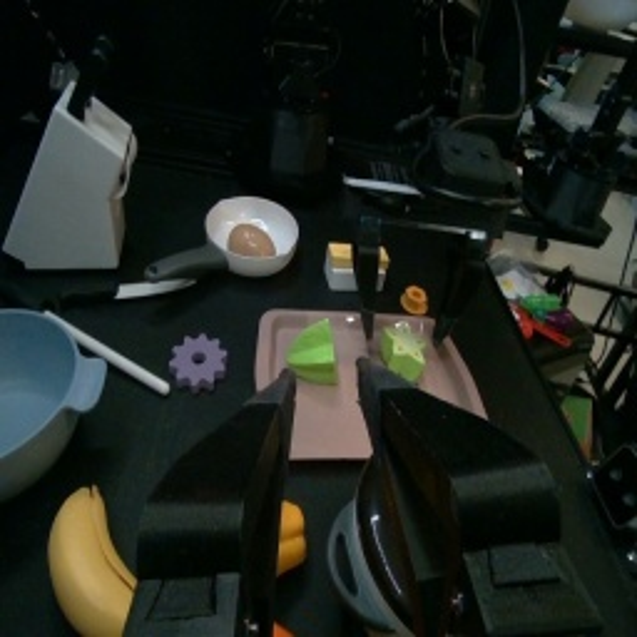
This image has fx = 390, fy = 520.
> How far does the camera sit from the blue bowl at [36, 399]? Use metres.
0.312 meters.
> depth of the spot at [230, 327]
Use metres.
0.413 meters.
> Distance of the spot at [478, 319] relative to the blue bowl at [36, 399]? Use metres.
0.472 meters.
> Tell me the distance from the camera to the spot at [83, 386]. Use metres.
0.270 meters.
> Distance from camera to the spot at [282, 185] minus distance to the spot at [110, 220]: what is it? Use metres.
0.182 meters.
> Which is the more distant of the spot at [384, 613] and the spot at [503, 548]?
The spot at [384, 613].
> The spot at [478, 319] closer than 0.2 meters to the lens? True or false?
False.
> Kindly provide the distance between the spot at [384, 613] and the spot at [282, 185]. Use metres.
0.476 meters.
